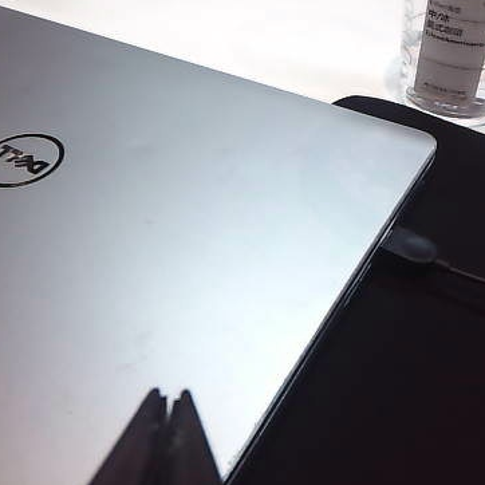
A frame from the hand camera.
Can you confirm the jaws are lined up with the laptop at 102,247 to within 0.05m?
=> Nope
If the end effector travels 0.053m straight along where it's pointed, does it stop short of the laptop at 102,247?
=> Yep
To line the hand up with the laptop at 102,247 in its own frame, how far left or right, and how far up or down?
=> Left by 0.044m and down by 0.067m
